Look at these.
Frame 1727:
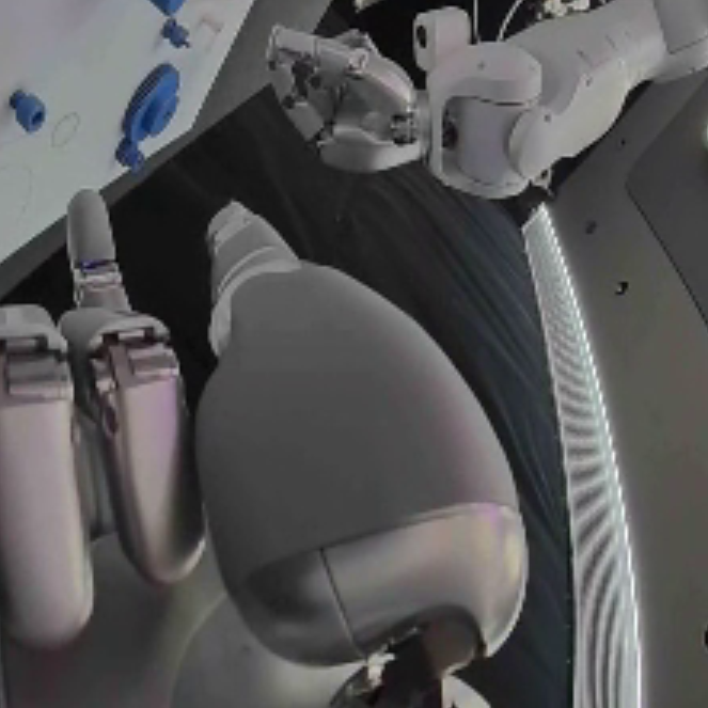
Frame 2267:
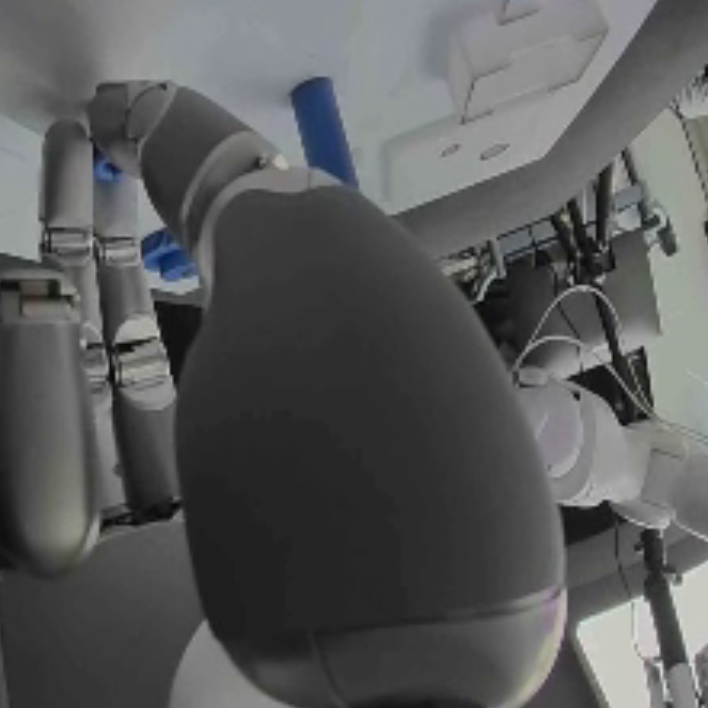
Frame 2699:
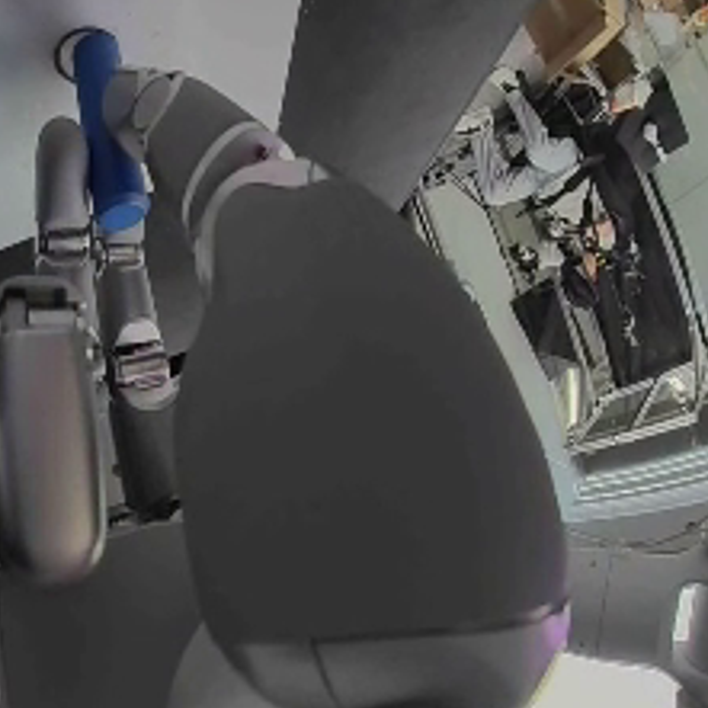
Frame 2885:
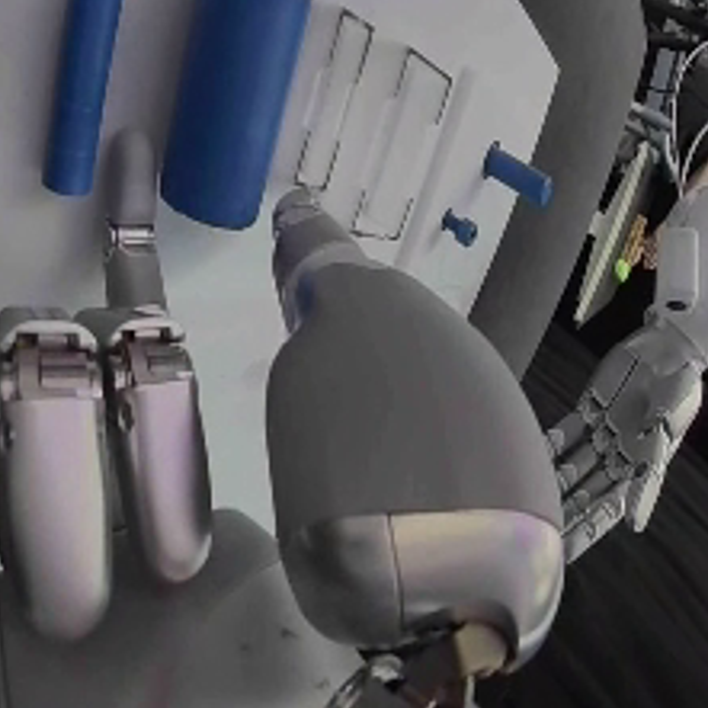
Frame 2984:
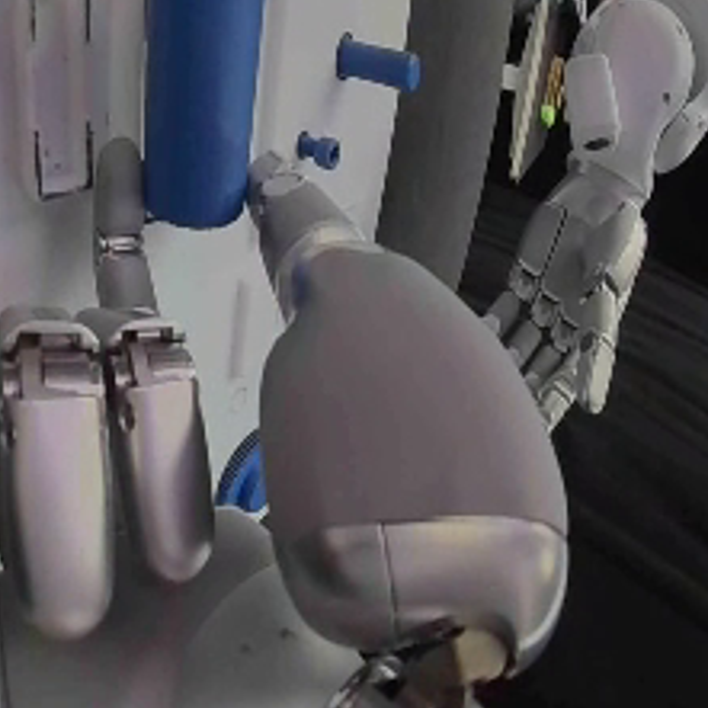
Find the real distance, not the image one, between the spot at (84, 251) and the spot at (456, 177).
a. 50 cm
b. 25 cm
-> a
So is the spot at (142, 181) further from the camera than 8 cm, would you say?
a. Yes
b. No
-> a
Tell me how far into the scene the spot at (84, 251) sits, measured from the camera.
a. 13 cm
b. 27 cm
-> a
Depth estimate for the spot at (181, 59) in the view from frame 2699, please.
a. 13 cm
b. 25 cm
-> a
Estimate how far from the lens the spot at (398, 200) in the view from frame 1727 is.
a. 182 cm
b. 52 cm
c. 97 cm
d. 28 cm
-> a
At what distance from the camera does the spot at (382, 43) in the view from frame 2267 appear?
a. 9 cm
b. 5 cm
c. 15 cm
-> c
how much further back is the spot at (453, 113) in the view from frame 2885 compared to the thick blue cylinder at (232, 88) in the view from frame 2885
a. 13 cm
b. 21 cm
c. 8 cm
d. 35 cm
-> a
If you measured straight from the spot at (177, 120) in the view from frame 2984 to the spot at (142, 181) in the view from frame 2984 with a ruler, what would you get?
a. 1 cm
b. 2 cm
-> b
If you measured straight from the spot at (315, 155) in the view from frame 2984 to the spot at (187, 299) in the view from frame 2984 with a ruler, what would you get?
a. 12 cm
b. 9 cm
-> b
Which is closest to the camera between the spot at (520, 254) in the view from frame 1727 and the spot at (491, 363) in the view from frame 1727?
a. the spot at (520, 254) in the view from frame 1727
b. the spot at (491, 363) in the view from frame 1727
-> b
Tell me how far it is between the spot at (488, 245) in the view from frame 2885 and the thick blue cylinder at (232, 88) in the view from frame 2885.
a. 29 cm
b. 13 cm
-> a
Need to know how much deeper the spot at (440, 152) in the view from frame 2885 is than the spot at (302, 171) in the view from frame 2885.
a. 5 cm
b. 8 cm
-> b
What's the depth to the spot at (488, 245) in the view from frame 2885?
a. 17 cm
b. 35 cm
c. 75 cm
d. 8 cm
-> b
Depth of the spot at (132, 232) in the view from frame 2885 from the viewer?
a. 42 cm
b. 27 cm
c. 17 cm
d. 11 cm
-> d
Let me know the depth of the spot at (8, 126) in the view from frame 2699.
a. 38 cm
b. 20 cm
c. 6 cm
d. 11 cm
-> d
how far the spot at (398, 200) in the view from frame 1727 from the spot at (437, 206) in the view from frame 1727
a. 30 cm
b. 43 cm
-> b
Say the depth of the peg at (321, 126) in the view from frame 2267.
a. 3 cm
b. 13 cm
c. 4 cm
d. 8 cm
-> b
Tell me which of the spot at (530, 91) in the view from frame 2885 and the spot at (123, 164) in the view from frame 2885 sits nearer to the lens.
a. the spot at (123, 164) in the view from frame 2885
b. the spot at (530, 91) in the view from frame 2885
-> a
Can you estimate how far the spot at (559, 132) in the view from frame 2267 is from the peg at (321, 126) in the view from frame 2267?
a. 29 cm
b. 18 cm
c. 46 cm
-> a
